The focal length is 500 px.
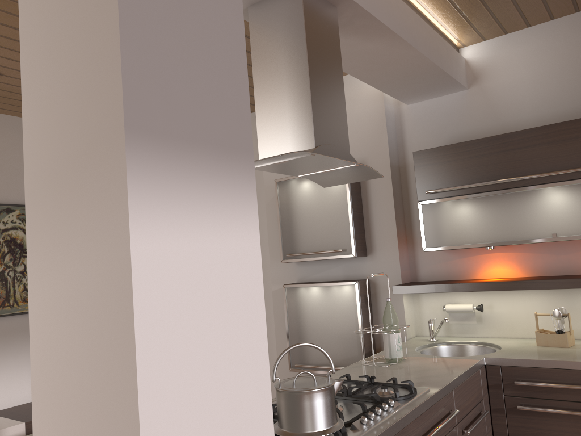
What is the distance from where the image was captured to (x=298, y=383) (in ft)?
5.07

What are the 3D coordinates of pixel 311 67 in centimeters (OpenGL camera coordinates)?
(7, 53, -177)

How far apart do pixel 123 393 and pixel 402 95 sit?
2.64 metres

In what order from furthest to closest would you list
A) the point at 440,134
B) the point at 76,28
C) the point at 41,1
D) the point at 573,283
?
1. the point at 440,134
2. the point at 573,283
3. the point at 41,1
4. the point at 76,28

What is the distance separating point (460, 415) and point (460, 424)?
4cm

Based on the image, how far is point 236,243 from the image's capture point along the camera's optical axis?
1230 millimetres

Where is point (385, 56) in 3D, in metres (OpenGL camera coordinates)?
(0.47, 0.80, -2.51)

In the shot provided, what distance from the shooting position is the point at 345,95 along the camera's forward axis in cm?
347

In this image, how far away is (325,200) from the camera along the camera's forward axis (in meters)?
3.35

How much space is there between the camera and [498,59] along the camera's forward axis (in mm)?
3029

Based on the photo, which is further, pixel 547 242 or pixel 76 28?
pixel 547 242

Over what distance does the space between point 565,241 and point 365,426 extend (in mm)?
1841

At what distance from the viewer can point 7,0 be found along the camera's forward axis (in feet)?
7.32

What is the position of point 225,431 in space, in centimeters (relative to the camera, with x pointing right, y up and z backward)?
(-15, -48, -113)

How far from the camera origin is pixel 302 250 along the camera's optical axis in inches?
136

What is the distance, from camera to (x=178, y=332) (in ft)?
3.45

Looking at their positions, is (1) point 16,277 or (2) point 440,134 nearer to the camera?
(2) point 440,134

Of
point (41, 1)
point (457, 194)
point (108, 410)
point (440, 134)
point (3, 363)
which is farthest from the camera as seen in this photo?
point (3, 363)

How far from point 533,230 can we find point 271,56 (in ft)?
5.48

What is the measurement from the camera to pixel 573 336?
2626 millimetres

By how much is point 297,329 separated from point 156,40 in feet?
8.71

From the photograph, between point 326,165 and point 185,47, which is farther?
point 326,165

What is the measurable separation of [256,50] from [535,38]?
74.8 inches
